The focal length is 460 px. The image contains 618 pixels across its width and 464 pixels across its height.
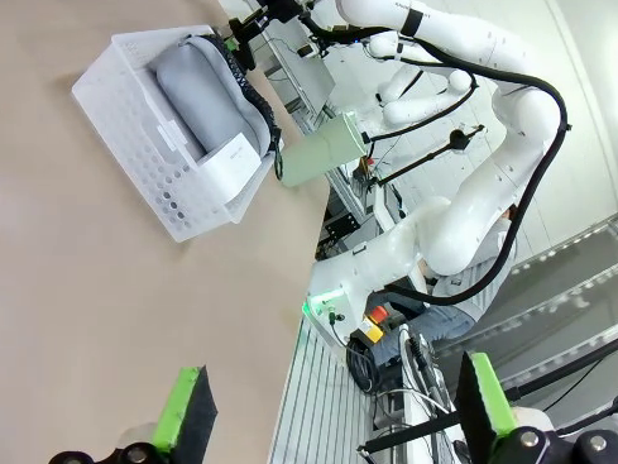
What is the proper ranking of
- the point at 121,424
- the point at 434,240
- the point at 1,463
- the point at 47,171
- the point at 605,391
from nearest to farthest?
1. the point at 1,463
2. the point at 121,424
3. the point at 47,171
4. the point at 434,240
5. the point at 605,391

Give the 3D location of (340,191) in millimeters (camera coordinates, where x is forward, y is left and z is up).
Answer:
(2111, -146, 187)

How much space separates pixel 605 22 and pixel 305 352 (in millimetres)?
3003

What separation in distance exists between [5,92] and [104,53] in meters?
0.099

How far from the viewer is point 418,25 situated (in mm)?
733

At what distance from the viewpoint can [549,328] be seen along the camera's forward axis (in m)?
3.359

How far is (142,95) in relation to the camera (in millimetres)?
378

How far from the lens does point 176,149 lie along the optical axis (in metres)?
0.399

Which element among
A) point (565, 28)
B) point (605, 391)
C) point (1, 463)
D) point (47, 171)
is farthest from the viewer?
point (565, 28)

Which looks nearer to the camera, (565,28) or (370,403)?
(370,403)

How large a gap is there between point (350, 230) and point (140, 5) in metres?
1.550

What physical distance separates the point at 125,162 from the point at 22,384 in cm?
24.9

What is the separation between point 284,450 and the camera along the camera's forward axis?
0.699 meters

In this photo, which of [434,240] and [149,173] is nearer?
[149,173]

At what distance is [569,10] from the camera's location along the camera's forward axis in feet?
9.053

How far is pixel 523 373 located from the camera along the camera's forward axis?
322.0cm

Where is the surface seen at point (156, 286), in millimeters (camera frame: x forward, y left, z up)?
(399, 139, -50)

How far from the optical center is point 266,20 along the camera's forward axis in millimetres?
835

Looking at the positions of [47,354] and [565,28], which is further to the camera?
[565,28]

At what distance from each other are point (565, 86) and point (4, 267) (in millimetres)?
3802

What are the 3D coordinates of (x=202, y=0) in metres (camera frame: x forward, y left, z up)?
(0.893, 0.229, 0.504)

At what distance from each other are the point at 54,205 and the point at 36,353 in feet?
0.409

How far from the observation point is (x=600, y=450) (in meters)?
0.077
